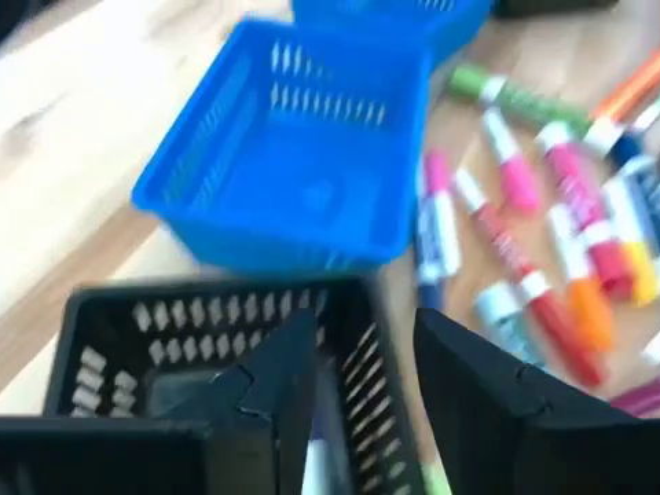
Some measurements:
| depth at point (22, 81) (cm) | 31 |
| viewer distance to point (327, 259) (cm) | 18 |
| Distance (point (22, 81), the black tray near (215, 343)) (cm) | 26 |
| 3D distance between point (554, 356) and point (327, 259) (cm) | 12 |
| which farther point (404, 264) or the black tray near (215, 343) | point (404, 264) |
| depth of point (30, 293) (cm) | 21 |
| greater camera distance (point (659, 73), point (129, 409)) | point (659, 73) |
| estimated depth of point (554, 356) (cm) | 21 |
